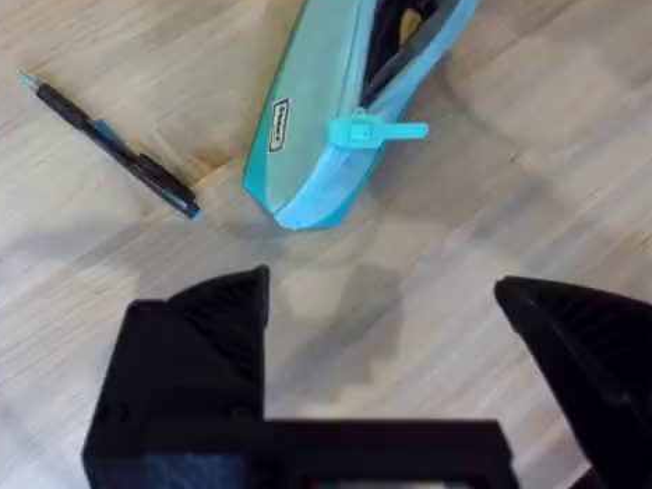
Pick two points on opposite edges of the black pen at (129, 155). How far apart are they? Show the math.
True span: about 14.6 cm
Endpoints: (25, 72), (200, 213)
Apparent span = sqrt((200 - 25)^2 + (213 - 72)^2) = 225 px
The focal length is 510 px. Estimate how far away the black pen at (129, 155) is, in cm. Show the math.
Distance from the camera = focal length * true span / apparent span = 510 * 14.6 / 225 = 33.1 cm
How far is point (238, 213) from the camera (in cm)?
35.9
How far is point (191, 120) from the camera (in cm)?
35.6
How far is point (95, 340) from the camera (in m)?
0.333
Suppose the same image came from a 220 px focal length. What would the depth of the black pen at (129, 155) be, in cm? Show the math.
Distance from the camera = focal length * true span / apparent span = 220 * 14.6 / 225 = 14.3 cm
